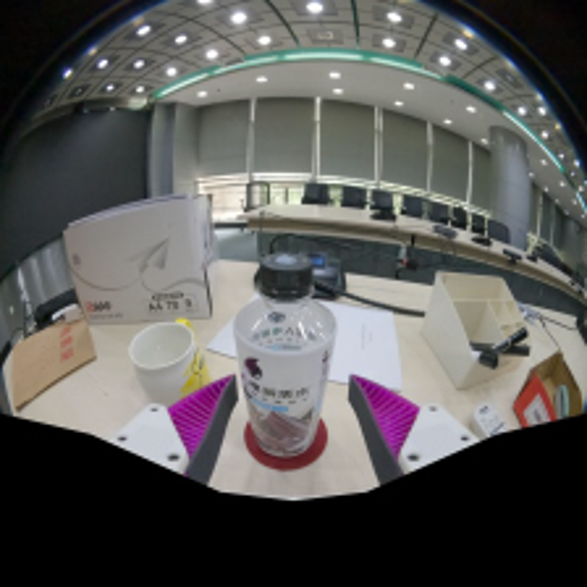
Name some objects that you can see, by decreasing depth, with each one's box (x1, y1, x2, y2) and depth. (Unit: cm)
1. black office chair: [369, 189, 396, 220]; 427.2 cm
2. black office chair: [472, 212, 485, 236]; 418.4 cm
3. black office chair: [451, 207, 466, 231]; 416.8 cm
4. black office chair: [341, 186, 367, 210]; 416.4 cm
5. black office chair: [430, 202, 448, 225]; 415.3 cm
6. black office chair: [401, 194, 425, 218]; 411.9 cm
7. black office chair: [301, 183, 330, 204]; 405.7 cm
8. black electronic device: [432, 225, 459, 238]; 144.1 cm
9. white paper sheet: [207, 301, 401, 390]; 36.6 cm
10. small white box: [63, 194, 215, 325]; 31.9 cm
11. beige desk organizer: [422, 273, 524, 390]; 31.4 cm
12. white mug: [128, 322, 197, 406]; 24.9 cm
13. red round coaster: [244, 419, 328, 472]; 18.1 cm

